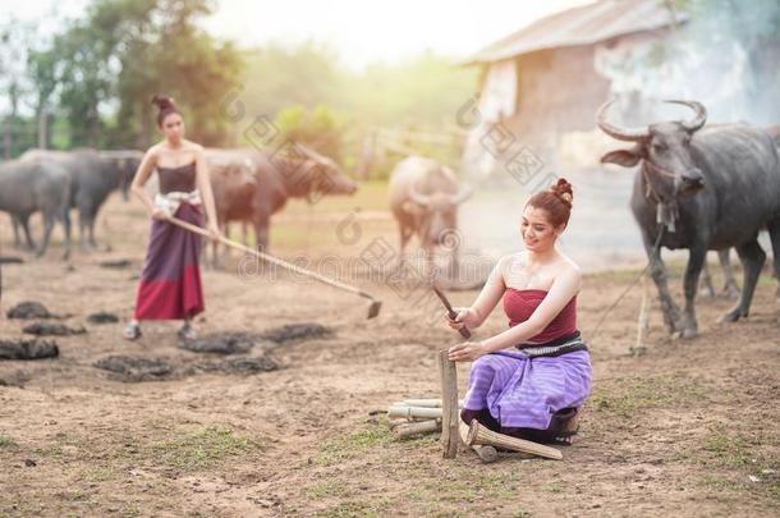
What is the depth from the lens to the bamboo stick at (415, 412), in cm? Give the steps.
Edge pixels: (387, 411), (442, 413)
Physical size parallel to the image plane ≈ 29.7 cm
Size in pixels = √((442 − 387)² + (413 − 411)²) = 55 px
Focal length ≈ 980 px
Depth = focal length × physical size ÷ size in pixels = 980 × 29.7 ÷ 55 = 529.2 cm
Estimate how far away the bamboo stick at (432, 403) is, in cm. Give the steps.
Edge pixels: (393, 403), (461, 403)
Physical size parallel to the image plane ≈ 38.3 cm
Size in pixels = 461 − 393 = 68 px
Depth = focal length × physical size ÷ size in pixels = 980 × 38.3 ÷ 68 = 552.0 cm
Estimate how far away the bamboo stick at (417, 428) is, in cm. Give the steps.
Edge pixels: (394, 433), (441, 424)
Physical size parallel to the image plane ≈ 25.4 cm
Size in pixels = √((441 − 394)² + (433 − 424)²) = 48 px
Depth = focal length × physical size ÷ size in pixels = 980 × 25.4 ÷ 48 = 518.6 cm
